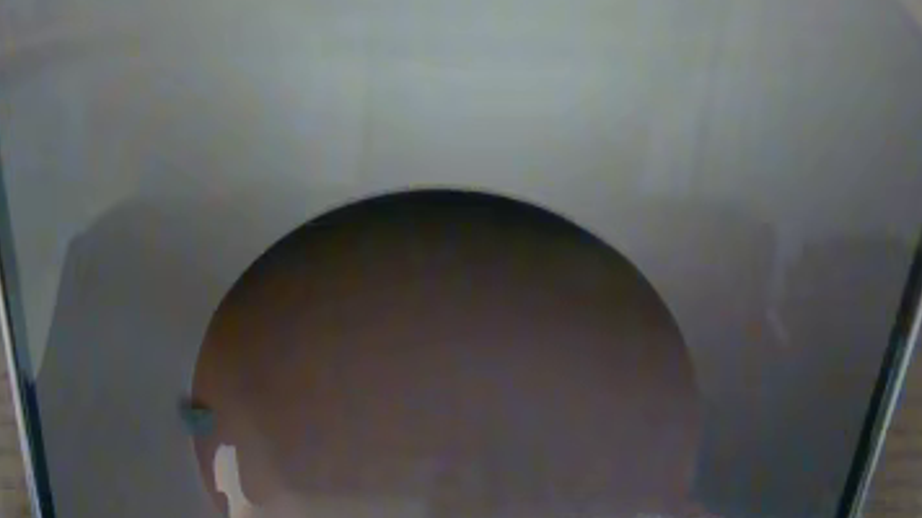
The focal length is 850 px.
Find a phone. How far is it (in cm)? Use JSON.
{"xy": [475, 172], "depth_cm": 7.1}
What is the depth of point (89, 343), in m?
0.076
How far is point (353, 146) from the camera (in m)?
0.070
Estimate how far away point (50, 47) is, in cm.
6.6
